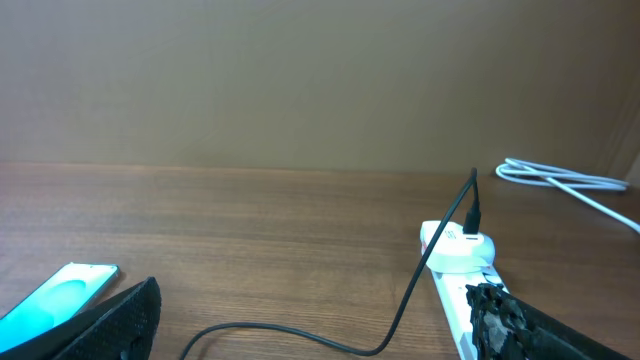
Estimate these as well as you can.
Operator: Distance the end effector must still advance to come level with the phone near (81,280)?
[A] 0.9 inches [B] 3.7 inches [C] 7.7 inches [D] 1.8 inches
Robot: [C]
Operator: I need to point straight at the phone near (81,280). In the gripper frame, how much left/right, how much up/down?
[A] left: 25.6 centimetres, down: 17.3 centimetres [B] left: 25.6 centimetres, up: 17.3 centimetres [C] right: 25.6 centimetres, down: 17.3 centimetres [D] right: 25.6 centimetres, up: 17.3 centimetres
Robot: [A]
